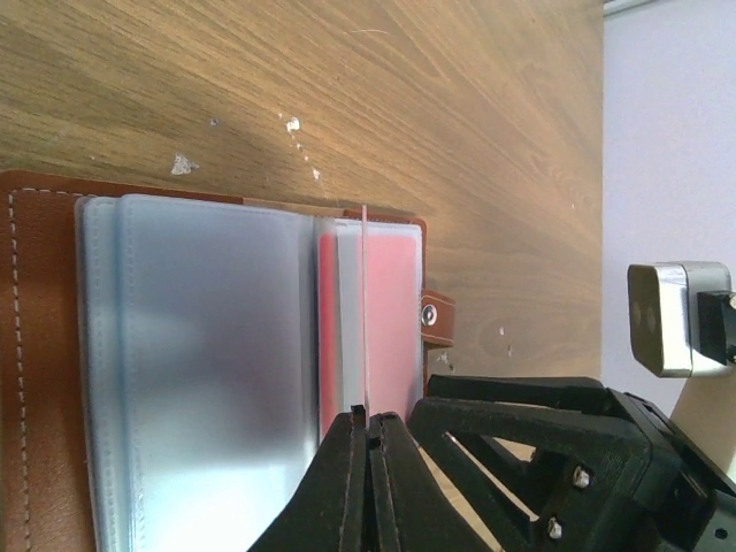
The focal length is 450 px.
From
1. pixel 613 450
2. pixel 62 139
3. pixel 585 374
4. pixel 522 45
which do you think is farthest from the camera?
pixel 585 374

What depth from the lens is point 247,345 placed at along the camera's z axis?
12.5cm

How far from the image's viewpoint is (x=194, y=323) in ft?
0.369

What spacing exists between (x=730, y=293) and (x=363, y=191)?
5.33 inches

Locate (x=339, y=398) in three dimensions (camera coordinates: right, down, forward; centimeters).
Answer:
(-0.9, 3.9, 15.0)

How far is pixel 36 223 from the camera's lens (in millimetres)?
91

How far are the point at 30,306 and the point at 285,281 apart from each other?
0.205 feet

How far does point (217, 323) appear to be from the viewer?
0.117 m

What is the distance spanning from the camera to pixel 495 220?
0.947 ft

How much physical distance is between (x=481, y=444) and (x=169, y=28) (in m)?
0.194

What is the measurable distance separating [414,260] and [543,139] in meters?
0.252

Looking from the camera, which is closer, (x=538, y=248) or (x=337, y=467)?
(x=337, y=467)

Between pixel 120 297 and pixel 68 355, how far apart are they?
1.6 centimetres

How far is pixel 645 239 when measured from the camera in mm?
590

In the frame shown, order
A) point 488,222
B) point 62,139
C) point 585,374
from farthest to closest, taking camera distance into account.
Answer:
1. point 585,374
2. point 488,222
3. point 62,139

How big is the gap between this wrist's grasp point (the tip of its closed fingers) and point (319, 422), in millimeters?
55

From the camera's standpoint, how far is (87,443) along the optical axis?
0.099 metres

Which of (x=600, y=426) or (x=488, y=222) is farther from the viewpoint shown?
(x=488, y=222)

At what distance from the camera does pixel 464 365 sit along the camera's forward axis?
9.95 inches

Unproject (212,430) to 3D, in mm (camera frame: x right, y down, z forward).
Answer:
(-40, 39, 117)

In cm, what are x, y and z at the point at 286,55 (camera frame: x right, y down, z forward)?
(-2.6, -7.4, 14.8)

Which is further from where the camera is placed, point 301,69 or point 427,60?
point 427,60

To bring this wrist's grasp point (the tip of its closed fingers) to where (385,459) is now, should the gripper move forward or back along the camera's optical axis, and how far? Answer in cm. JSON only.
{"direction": "back", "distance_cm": 2.4}

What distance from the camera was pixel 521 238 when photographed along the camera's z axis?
329 mm

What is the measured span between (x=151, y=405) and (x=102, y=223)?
0.043 meters

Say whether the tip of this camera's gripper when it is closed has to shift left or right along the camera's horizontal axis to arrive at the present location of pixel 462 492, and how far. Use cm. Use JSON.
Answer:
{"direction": "right", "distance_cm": 3.6}

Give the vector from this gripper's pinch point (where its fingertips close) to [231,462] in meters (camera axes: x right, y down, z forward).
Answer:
(-0.037, 0.015, 0.026)
